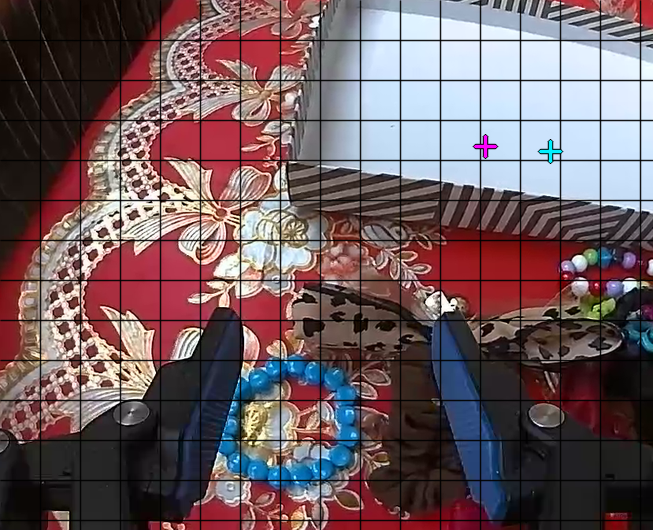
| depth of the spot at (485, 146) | 0.29 meters |
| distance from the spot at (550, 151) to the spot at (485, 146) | 0.05 meters |
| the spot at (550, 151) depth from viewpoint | 0.29 meters |
